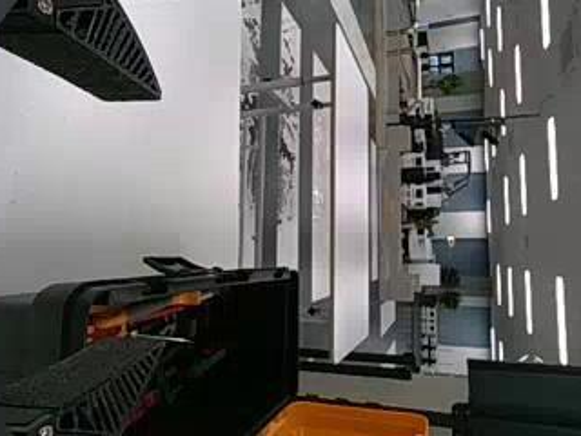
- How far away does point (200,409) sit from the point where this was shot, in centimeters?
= 47.7
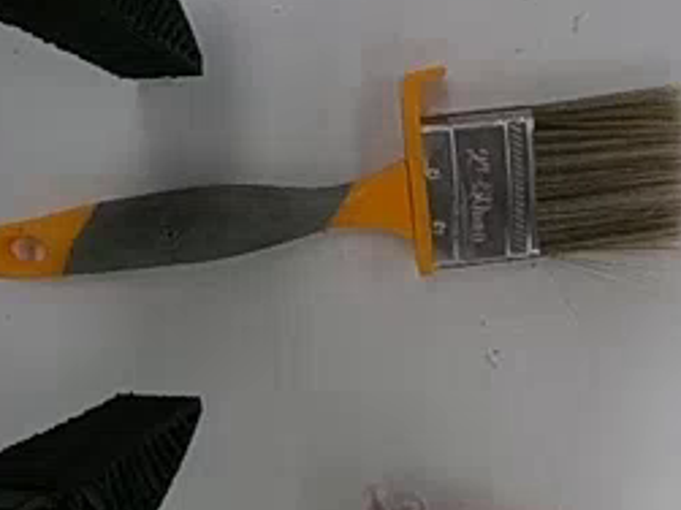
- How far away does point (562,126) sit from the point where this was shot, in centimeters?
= 17.5
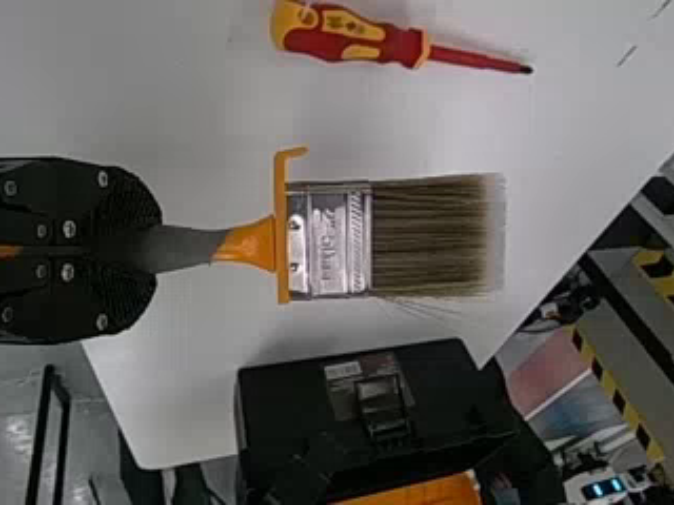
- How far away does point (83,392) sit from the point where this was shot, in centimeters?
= 199.7
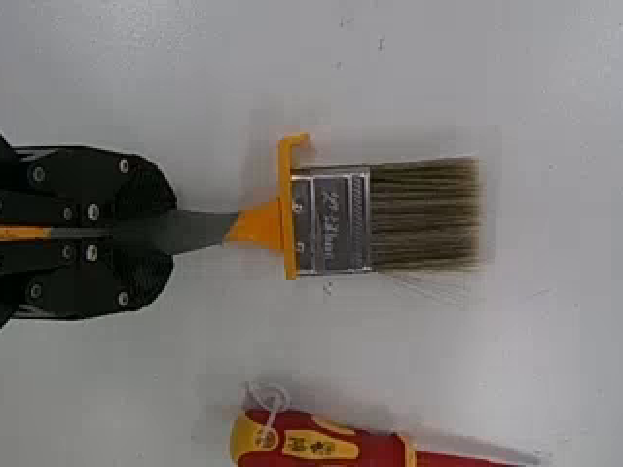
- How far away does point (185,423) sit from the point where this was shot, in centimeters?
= 23.3
